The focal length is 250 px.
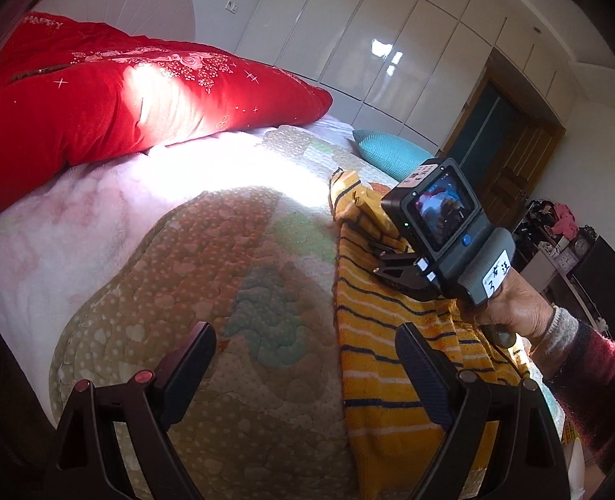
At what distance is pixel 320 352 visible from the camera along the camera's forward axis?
169 millimetres

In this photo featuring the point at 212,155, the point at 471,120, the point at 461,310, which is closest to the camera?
the point at 461,310

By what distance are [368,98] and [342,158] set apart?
1687mm

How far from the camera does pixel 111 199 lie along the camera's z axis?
0.641 feet

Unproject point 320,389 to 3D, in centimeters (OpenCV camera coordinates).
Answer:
(0.9, 9.3, 14.6)

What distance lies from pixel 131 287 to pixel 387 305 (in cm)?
23.0

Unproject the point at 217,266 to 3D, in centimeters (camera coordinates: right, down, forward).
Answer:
(-7.3, 1.3, 19.1)

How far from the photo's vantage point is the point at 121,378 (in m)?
0.096

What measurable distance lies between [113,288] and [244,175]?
25.5cm

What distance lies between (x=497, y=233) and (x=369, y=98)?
83.75 inches

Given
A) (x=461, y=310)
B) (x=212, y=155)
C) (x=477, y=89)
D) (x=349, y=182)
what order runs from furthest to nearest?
(x=477, y=89), (x=349, y=182), (x=212, y=155), (x=461, y=310)

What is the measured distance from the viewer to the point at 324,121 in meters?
1.165

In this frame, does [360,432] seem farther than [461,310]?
No

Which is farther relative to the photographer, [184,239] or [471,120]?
[471,120]

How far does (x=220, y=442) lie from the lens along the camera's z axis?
0.098 m

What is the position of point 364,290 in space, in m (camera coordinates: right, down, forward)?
(0.058, 0.041, 0.244)

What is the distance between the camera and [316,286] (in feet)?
0.745

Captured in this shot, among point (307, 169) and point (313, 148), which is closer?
point (307, 169)

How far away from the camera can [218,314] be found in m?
0.156

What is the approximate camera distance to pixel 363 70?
5.493 ft

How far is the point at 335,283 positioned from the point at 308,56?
224.5cm

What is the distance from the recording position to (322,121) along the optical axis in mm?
1143

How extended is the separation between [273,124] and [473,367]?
0.670 m
